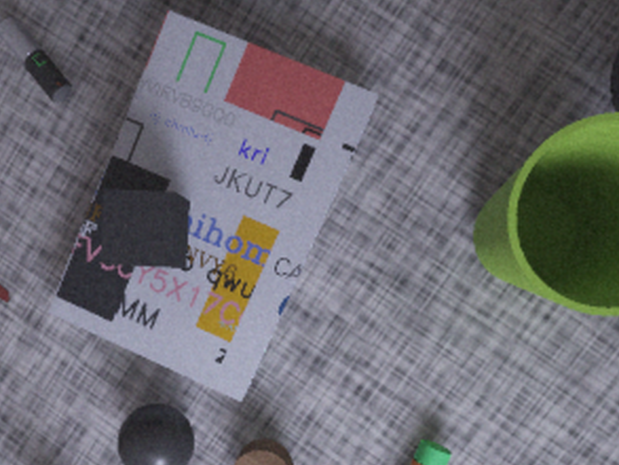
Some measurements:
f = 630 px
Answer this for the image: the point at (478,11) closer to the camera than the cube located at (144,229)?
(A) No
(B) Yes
(A) No
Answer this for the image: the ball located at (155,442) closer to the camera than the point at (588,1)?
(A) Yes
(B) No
(A) Yes
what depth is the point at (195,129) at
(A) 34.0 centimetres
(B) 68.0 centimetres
(A) 34.0 centimetres
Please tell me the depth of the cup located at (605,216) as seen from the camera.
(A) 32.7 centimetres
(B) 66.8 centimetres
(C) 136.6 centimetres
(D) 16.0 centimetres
(A) 32.7 centimetres
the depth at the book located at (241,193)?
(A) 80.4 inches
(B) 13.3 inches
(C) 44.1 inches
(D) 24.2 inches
(B) 13.3 inches
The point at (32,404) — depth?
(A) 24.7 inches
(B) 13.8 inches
(B) 13.8 inches
